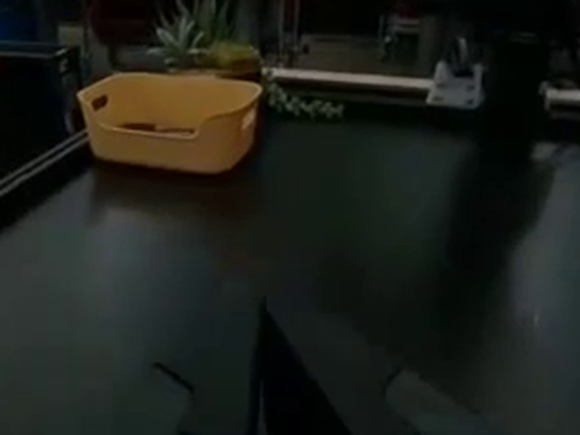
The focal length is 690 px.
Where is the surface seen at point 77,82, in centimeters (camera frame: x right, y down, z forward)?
(-78.5, -50.1, 245.7)

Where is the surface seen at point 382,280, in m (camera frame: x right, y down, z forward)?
(0.056, 0.039, 0.450)

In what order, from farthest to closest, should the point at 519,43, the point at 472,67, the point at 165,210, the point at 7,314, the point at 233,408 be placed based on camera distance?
the point at 472,67, the point at 519,43, the point at 165,210, the point at 7,314, the point at 233,408

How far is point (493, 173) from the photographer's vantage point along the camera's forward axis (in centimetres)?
61.4

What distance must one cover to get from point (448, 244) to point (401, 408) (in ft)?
1.435

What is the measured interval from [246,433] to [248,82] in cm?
63.8

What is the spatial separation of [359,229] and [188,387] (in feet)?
1.455

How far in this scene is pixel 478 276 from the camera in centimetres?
45.8

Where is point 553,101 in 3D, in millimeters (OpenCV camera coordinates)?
(260, -118, 733)

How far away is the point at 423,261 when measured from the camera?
472 millimetres

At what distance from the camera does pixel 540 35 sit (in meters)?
0.672

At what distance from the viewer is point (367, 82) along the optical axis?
816 millimetres

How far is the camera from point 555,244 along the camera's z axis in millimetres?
501

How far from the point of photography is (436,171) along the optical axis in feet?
2.018

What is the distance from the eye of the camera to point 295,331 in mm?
86

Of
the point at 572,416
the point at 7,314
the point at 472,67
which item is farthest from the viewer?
the point at 472,67

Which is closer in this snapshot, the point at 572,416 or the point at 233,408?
the point at 233,408

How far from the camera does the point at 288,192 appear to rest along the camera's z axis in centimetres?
56.4

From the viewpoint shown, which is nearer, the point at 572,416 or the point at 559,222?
the point at 572,416

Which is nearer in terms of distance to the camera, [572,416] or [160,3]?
[572,416]

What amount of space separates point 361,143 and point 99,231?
0.930ft

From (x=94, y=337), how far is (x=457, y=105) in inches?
18.73

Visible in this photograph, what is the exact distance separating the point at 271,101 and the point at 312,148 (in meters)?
0.114
